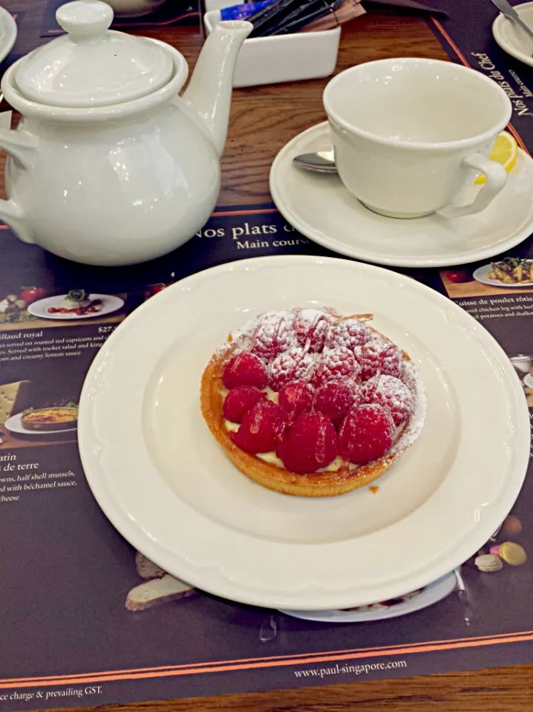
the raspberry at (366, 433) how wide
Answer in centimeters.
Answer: about 2.2 centimeters
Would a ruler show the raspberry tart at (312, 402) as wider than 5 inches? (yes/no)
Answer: no
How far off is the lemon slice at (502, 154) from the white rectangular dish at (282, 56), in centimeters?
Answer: about 16.6 centimeters
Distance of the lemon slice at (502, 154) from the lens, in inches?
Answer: about 19.5 inches
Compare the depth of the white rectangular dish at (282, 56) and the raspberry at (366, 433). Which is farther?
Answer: the white rectangular dish
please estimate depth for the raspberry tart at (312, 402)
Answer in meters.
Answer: about 0.364 meters
